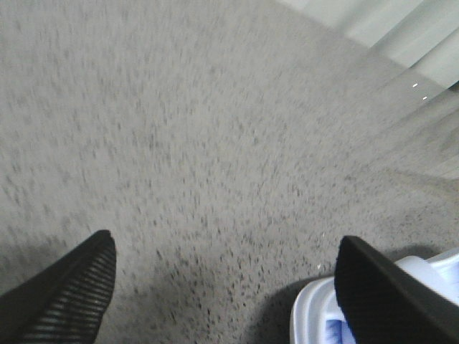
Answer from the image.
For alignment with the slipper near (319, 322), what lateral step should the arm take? Right by 45 mm.
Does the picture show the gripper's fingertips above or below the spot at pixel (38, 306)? Above.
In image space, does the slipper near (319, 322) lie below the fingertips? Yes.
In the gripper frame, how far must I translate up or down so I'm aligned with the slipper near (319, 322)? Down by 66 mm.
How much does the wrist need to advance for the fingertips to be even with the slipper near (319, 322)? About 38 mm.
